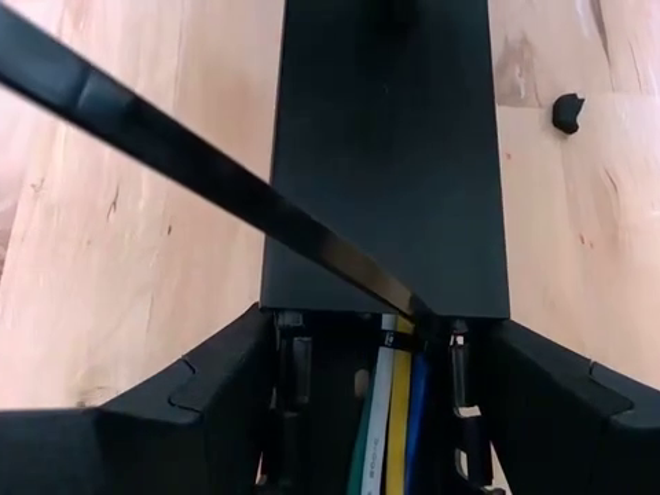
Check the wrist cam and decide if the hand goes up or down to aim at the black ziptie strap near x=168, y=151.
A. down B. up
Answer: B
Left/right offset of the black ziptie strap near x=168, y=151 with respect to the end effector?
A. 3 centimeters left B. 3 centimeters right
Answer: A
